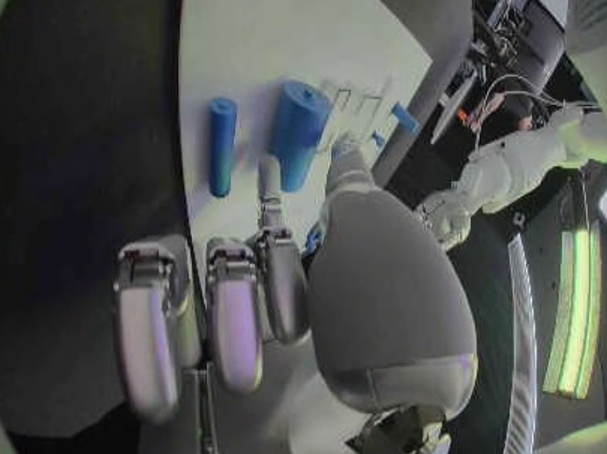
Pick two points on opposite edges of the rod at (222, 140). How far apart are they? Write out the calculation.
Actual size ≈ 4.8 cm
Edge pixels: (222, 98), (222, 197)
Size in the image = 197 - 98 = 99 px
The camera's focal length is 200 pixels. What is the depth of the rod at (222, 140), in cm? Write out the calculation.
Distance = focal length * actual size / size in the image = 200 * 4.8 / 99 = 9.7 cm
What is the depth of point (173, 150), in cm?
9.8
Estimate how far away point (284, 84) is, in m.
0.121
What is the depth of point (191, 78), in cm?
7.8
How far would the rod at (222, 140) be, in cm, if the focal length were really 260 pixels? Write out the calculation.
Distance = focal length * actual size / size in the image = 260 * 4.8 / 99 = 12.6 cm
